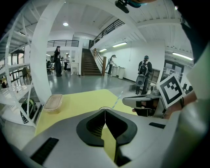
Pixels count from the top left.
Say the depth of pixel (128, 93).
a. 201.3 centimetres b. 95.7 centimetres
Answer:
a.
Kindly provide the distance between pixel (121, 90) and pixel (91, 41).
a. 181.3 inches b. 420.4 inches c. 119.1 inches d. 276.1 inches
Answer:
d.
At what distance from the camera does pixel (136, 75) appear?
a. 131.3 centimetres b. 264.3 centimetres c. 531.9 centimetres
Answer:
b.
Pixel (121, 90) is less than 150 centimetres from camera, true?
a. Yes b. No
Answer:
b.
